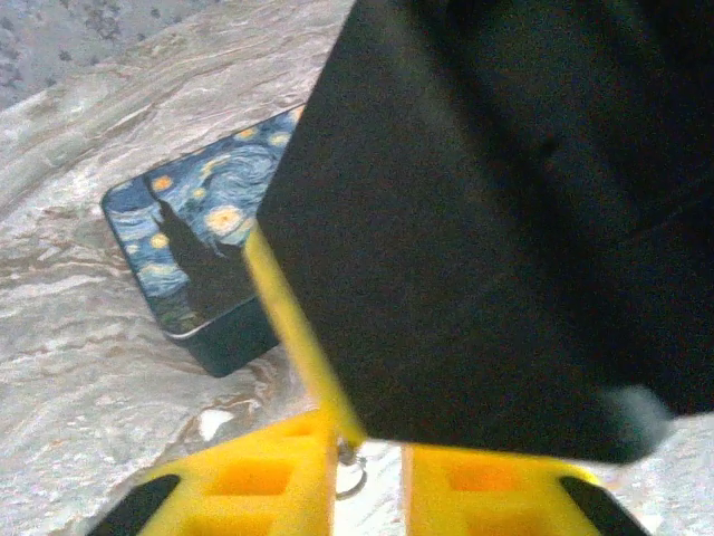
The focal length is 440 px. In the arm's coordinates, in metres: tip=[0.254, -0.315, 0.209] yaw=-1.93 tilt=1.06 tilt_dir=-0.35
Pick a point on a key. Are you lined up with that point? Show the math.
Key: pixel (350, 478)
Going straight down, the gripper lands at: (368, 433)
Offset right in the image ≈ -0.013 m
Offset up in the image ≈ 0.022 m (as if seen from straight overhead; perspective puts the point's pixel below the landing spot)
Image right, in the arm's axes = (cos(yaw), sin(yaw)) = (cos(-1.93), sin(-1.93)) = (-0.352, -0.936)
Image up, in the arm's axes = (-sin(yaw), cos(yaw)) = (0.936, -0.352)
Move = offset right × image right + offset up × image up = -0.013 × (-0.352, -0.936) + 0.022 × (0.936, -0.352) = (0.025, 0.004) m
Goal = tip + move = (0.254, -0.315) + (0.025, 0.004) = (0.279, -0.311) m
Length of the move = √(0.025² + 0.004²) = 0.025 m
Lined up (within 0.02 m)? 0.025 ≥ 0.02, so no
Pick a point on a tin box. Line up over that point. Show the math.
Tin box: pixel (206, 251)
Going straight down, the gripper lands at: (368, 433)
Offset right in the image ≈ -0.097 m
Offset up in the image ≈ 0.130 m
Image right, in the arm's axes = (cos(yaw), sin(yaw)) = (cos(-1.93), sin(-1.93)) = (-0.352, -0.936)
Image up, in the arm's axes = (-sin(yaw), cos(yaw)) = (0.936, -0.352)
Move = offset right × image right + offset up × image up = -0.097 × (-0.352, -0.936) + 0.130 × (0.936, -0.352) = (0.156, 0.045) m
Goal = tip + move = (0.254, -0.315) + (0.156, 0.045) = (0.410, -0.270) m
Length of the move = √(0.156² + 0.045²) = 0.162 m
Lined up before moving (within 0.02 m)? 0.162 ≥ 0.02, so no
